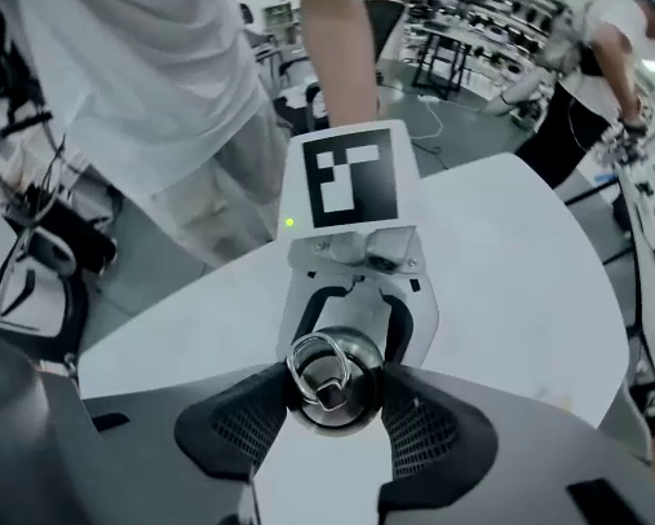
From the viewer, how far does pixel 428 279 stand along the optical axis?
0.127m

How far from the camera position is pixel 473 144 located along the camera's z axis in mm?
1239

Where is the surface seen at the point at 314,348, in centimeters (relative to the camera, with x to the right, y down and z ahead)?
(-0.7, 4.4, 9.5)

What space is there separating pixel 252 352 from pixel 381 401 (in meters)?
0.178

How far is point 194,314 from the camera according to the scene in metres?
0.237

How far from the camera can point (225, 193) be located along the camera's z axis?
14.89 inches

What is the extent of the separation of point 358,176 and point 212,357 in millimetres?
260

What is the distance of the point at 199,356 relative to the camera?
0.705 feet

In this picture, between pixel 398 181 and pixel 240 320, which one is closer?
pixel 398 181

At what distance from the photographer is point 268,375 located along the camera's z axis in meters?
0.082

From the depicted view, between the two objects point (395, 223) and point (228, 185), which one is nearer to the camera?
point (395, 223)

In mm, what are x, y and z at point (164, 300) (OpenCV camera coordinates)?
(-251, 56, 249)

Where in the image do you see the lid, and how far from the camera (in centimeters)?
(330,375), 9.0 centimeters

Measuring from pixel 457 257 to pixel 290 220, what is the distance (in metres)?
0.239

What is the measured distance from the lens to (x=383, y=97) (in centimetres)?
154.1

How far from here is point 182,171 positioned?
0.271 meters

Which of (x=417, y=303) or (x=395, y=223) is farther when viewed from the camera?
(x=417, y=303)

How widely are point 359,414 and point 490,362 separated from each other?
0.716ft
